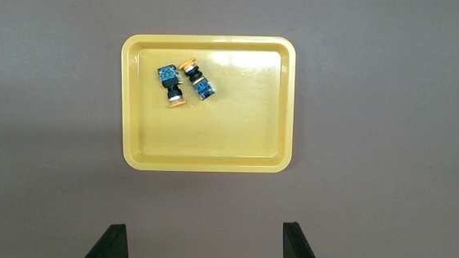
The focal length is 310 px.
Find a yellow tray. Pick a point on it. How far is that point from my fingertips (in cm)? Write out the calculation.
Where the fingertips would meet: pixel (204, 231), depth ≈ 16.4 cm
Yellow tray: pixel (238, 131), depth ≈ 63.7 cm
Ahead = object depth − fingertip depth = 63.7 − 16.4 = 47.3 cm
Right of the fingertips ≈ 3.8 cm
Down from the fingertips ≈ -3.4 cm
Straight-line distance = √(ahead² + right² + down²) = √(47.3² + 3.8² + (-3.4)²) = 47.6 cm
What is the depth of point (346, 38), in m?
0.612
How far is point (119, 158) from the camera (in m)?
0.646
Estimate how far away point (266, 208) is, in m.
0.652
